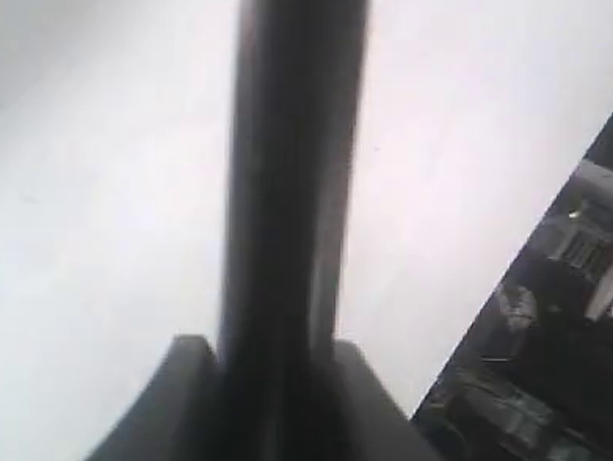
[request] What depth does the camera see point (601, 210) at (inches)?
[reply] Around 104.6 inches.
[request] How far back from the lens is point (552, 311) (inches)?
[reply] Around 108.9 inches.
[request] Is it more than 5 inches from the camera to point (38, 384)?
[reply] Yes.
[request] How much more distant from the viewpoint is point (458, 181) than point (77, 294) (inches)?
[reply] Around 6.9 inches.
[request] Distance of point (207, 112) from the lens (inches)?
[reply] Around 7.7 inches.
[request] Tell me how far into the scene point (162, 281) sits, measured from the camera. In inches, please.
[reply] Around 8.5 inches.
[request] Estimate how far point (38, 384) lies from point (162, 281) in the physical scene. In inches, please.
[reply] Around 1.7 inches.
